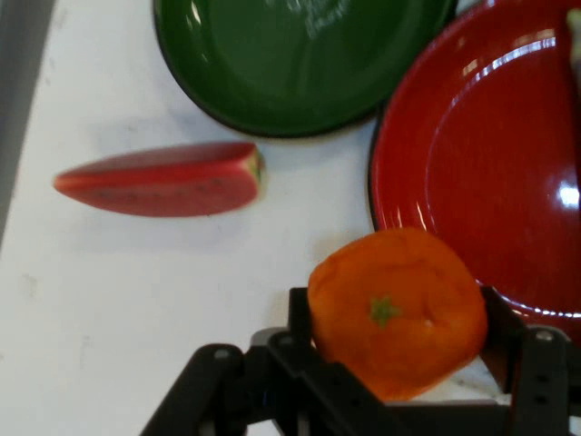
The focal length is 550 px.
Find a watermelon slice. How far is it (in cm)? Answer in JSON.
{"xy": [162, 179], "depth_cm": 36.4}
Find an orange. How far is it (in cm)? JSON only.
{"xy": [397, 313], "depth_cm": 15.1}
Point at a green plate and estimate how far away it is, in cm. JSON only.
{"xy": [263, 74], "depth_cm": 41.5}
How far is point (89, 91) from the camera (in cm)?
46.6
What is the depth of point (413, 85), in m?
0.351
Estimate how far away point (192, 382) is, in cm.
11.9
